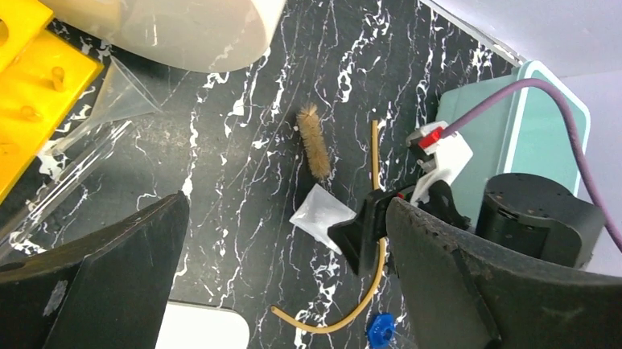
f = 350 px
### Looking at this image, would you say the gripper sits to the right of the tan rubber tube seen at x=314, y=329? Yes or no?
No

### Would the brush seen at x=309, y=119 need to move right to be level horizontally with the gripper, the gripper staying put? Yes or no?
No

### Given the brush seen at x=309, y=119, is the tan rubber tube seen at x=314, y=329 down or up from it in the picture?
Down

